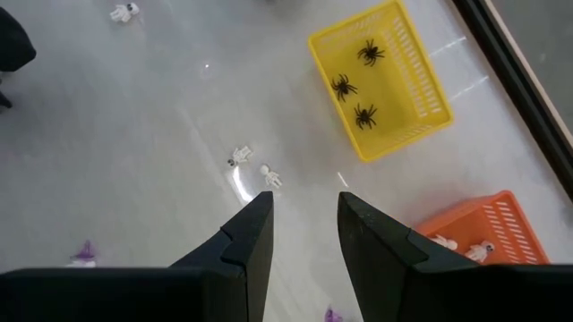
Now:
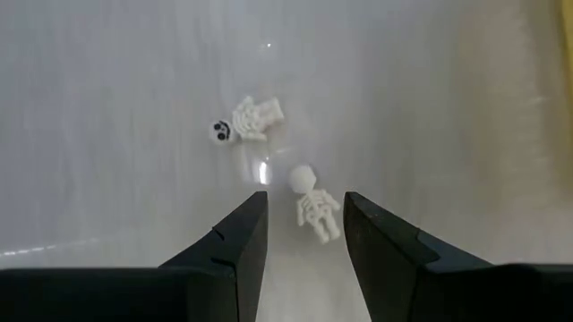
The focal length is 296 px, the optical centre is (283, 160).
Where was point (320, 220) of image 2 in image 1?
[274, 181]
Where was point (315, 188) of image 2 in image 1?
[269, 171]
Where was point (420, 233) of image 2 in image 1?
on the gripper
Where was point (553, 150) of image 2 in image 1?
[341, 135]
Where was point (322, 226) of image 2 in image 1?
[275, 183]
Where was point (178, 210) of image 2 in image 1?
[223, 196]
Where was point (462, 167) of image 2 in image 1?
[315, 149]
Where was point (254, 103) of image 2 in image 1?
[239, 149]
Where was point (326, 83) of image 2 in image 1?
[261, 134]
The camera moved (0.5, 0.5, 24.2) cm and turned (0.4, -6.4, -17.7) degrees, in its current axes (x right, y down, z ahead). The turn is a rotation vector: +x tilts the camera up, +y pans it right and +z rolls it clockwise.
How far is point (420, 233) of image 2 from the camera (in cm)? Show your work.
Match in image 1: it moves with the camera, so can't triangulate
Depth by eye ≈ 7.5 cm
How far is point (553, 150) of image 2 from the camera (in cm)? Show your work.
Match in image 1: (341, 135)
Lens distortion: small
Without the rotation = (341, 135) rotated by (-0.4, 6.4, 17.7) degrees = (380, 161)
Disparity in x = 380 − 553 = -173 px
Pixels from centre = 380 − 283 = 97 px
Depth = (focal length × move right − pixels from centre × move ahead) ÷ disparity = (296 × 0.5 − 97 × 24.2) ÷ (-173) = (148 − 2347.4) ÷ (-173) = -2199.4 ÷ (-173) = 12.7 cm
